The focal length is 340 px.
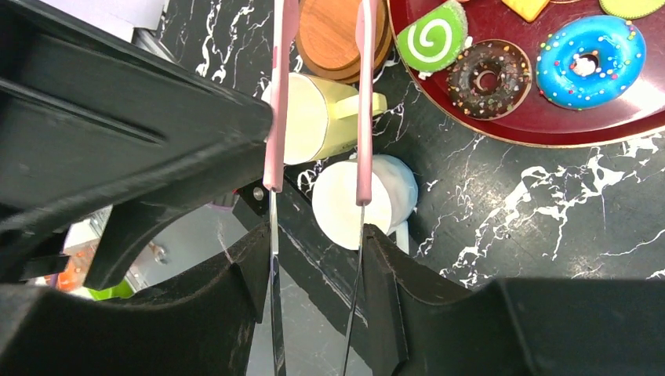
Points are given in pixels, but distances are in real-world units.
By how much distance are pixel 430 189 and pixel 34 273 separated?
0.33m

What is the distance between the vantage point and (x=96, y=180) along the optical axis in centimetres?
10.2

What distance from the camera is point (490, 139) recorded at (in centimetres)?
32.9

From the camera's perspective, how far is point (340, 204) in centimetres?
33.3

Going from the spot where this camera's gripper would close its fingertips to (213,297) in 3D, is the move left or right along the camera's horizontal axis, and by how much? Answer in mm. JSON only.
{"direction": "left", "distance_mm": 18}

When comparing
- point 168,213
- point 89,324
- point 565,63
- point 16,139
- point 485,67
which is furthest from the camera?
point 485,67

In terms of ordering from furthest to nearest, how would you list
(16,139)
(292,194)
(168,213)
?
(292,194)
(168,213)
(16,139)

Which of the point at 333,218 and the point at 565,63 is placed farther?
the point at 333,218

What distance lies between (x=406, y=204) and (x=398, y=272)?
262 millimetres

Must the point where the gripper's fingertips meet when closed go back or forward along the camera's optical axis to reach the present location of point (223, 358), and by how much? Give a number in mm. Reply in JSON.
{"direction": "back", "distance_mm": 73}

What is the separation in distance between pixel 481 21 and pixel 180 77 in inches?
11.71

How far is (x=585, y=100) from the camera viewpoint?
10.21 inches

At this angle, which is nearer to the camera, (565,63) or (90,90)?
(90,90)

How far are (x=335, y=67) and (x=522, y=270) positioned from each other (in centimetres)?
28.2

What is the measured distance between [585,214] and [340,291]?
0.982 ft

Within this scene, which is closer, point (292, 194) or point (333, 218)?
point (333, 218)

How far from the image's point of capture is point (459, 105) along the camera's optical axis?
306 millimetres

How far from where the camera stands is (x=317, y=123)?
30.1cm

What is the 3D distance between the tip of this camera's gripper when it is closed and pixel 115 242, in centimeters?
10.4

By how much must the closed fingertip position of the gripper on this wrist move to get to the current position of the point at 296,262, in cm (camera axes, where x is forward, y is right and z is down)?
(35.7, -4.6, 8.9)

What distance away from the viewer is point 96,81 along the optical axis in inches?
4.12

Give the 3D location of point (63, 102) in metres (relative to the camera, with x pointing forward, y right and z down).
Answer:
(0.100, -0.081, -0.027)

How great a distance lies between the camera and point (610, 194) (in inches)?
11.30

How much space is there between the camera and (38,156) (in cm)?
10.0

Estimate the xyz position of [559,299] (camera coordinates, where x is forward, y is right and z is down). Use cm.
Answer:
(3.3, 2.2, 1.1)

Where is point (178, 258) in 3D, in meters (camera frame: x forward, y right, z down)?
(0.693, -0.317, 0.136)

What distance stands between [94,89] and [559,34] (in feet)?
1.00
